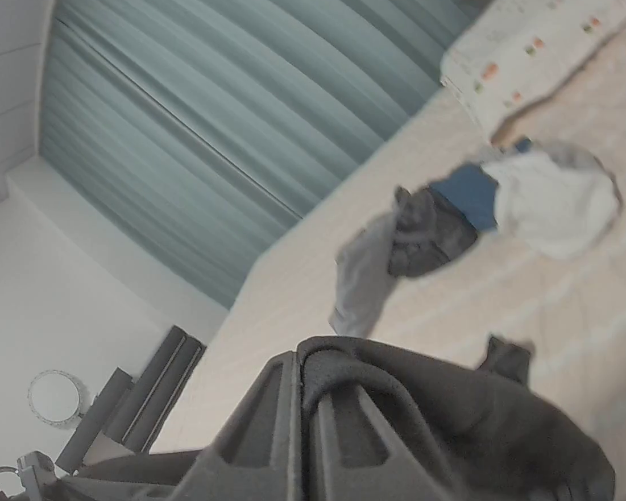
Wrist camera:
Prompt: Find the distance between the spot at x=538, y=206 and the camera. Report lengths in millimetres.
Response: 292

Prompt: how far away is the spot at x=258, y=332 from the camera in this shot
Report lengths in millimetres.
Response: 1036

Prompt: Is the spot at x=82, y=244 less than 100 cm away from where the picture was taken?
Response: no

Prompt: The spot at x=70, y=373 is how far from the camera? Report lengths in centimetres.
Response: 211.0

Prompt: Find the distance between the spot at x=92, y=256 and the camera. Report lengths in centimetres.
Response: 239.7

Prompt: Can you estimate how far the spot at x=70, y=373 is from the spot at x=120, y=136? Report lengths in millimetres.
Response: 2156

